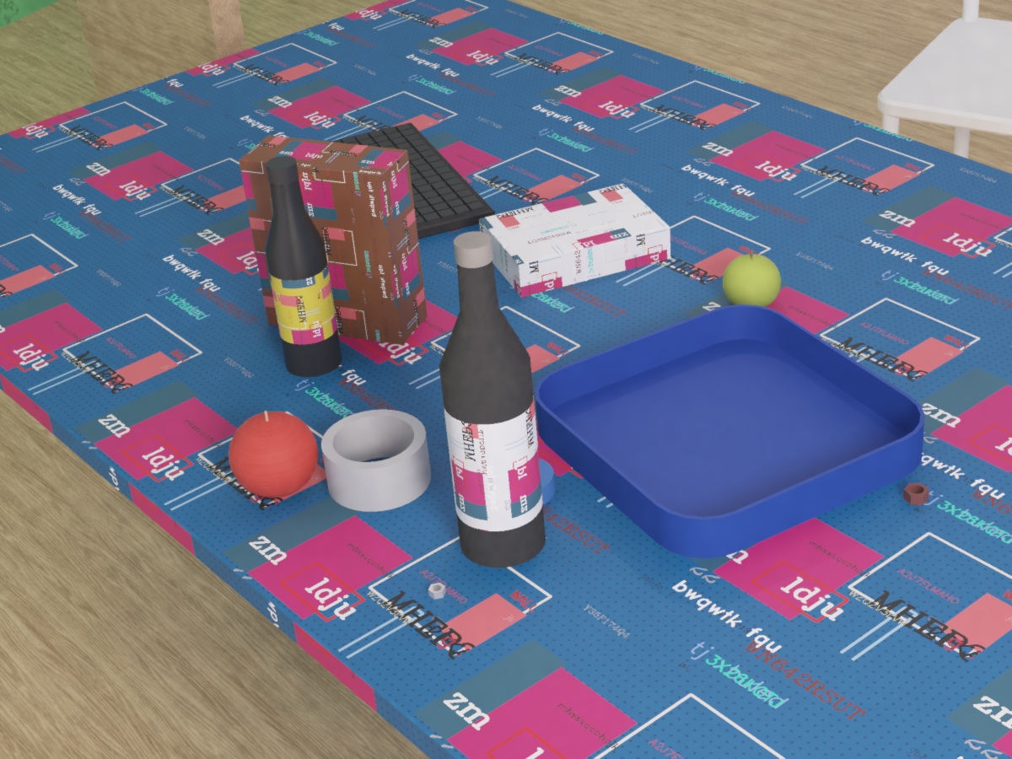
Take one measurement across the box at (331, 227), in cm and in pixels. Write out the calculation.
True size ≈ 21.0 cm
Endpoints: (321, 140), (345, 335)
Apparent size = √((345 - 321)² + (335 - 140)²) = 196 px
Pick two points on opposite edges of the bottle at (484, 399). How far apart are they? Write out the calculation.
True size ≈ 7.4 cm
Endpoints: (444, 404), (533, 394)
Apparent size = √((533 - 444)² + (404 - 394)²) = 90 px
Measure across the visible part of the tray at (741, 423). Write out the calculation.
True size ≈ 29.8 cm
Endpoints: (588, 482), (875, 373)
Apparent size = √((875 - 588)² + (482 - 373)²) = 307 px
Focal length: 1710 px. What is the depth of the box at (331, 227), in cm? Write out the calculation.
Distance = focal length · true size / apparent size = 1710 · 21.0 / 196 = 183.2 cm
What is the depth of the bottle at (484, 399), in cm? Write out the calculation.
Distance = focal length · true size / apparent size = 1710 · 7.4 / 90 = 140.6 cm
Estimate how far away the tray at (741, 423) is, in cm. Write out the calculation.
Distance = focal length · true size / apparent size = 1710 · 29.8 / 307 = 166.0 cm
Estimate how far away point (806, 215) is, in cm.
199.6
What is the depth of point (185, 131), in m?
2.349
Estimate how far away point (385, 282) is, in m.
1.782
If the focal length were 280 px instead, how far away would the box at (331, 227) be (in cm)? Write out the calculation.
Distance = focal length · true size / apparent size = 280 · 21.0 / 196 = 30.0 cm
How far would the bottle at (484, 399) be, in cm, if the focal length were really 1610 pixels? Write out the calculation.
Distance = focal length · true size / apparent size = 1610 · 7.4 / 90 = 132.4 cm
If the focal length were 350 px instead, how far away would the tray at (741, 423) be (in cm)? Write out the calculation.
Distance = focal length · true size / apparent size = 350 · 29.8 / 307 = 34.0 cm
